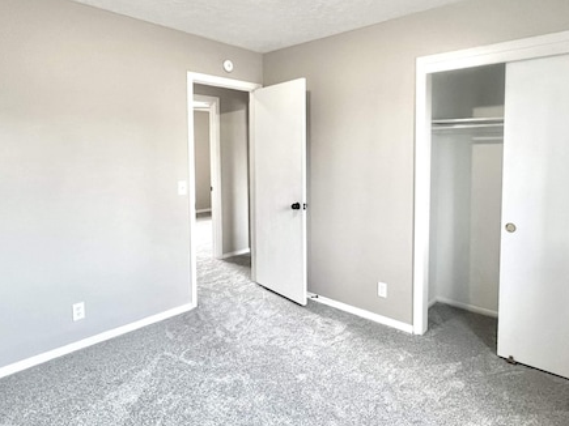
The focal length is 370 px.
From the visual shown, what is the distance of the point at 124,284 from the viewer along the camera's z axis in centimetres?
298

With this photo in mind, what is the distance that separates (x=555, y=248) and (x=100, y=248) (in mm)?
3065

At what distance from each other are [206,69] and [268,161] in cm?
103

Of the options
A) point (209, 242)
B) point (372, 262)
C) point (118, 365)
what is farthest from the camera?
point (209, 242)

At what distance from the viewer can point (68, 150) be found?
2.55m

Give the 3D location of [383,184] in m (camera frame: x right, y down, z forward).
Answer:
(0.80, -0.24, 2.96)

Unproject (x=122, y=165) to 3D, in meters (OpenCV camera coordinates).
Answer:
(-1.24, -0.38, 2.83)

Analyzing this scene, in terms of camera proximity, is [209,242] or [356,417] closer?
[356,417]

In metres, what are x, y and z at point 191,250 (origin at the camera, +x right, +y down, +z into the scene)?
(-0.83, 0.32, 3.38)

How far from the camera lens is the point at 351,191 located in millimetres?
3184

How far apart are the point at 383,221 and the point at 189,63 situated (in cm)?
214

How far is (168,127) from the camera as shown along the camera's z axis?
10.0 ft

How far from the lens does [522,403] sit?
83.5 inches

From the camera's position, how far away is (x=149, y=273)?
3.13 metres

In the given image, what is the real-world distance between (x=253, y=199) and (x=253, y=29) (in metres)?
1.70

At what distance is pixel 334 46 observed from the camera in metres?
3.11

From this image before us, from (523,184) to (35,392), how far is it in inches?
126

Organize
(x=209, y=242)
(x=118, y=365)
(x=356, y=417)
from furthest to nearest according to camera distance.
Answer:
(x=209, y=242), (x=118, y=365), (x=356, y=417)

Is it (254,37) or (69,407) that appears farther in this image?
(254,37)

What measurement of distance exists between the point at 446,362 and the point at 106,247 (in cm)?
254

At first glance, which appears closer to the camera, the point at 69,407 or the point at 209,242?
the point at 69,407

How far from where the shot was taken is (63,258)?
2623mm

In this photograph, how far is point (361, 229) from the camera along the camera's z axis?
316cm
